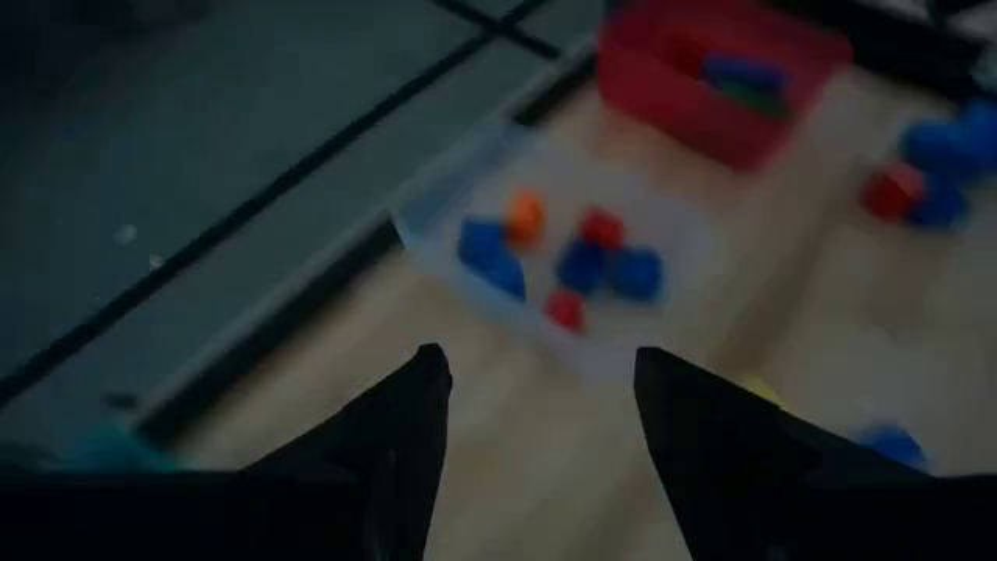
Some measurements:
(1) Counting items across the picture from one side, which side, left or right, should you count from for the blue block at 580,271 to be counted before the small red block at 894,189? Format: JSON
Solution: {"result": "left"}
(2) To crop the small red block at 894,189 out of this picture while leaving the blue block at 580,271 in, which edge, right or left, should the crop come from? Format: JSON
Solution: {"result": "right"}
